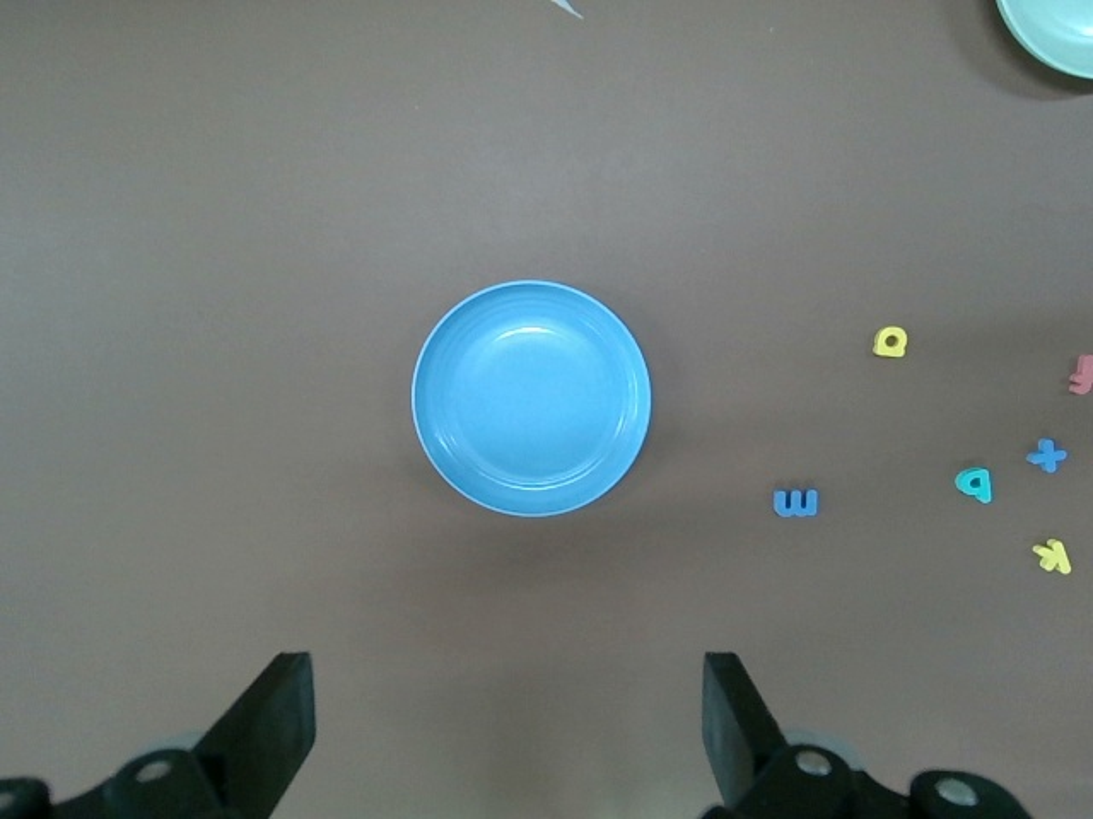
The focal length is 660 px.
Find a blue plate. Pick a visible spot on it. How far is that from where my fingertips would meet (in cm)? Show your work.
Where the fingertips would meet: at (510, 666), depth: about 16.4 cm
Blue plate: at (533, 396), depth: about 56.5 cm
Forward = object depth - fingertip depth = 56.5 - 16.4 = 40.1 cm
Right of the fingertips: about -0.5 cm
Down from the fingertips: about -8.0 cm
Distance = sqrt(forward^2 + right^2 + down^2) = sqrt(40.1^2 + (-0.5)^2 + (-8.0)^2) = 40.9 cm
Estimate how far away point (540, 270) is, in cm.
55.2
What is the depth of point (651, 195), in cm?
54.0
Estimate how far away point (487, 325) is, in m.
0.552
